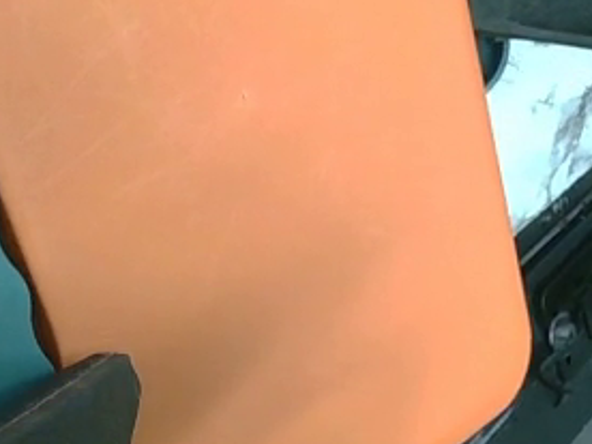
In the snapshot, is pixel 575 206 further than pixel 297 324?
Yes

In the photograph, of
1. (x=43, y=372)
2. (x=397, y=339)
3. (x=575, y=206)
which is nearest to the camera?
(x=43, y=372)

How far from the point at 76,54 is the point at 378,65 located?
7.1 centimetres

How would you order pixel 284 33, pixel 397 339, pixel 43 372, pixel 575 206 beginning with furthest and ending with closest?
pixel 575 206
pixel 397 339
pixel 284 33
pixel 43 372

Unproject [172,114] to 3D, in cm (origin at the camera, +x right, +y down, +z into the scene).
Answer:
(-2.2, -2.0, 16.1)

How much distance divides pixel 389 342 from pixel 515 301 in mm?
48

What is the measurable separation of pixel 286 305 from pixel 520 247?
0.357 meters

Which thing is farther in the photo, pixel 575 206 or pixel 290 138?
pixel 575 206

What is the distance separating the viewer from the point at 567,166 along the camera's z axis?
1.766 ft

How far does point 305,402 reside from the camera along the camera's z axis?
181 mm

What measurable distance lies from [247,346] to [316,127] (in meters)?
0.049

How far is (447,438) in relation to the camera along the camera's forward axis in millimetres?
209

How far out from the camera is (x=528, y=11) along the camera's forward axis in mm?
252

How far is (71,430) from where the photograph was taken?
0.416ft

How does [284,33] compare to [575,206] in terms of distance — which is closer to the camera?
[284,33]

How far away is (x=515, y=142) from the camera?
0.499m

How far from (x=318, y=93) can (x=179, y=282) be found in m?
0.051

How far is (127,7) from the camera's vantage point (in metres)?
0.155

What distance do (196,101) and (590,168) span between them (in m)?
0.450

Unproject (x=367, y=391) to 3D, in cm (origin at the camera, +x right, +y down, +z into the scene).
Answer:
(1.7, 3.9, 19.2)

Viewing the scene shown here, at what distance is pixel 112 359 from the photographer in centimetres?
14.8

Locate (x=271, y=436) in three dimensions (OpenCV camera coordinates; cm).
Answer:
(-0.5, 4.5, 17.5)

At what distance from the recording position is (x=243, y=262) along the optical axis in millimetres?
171
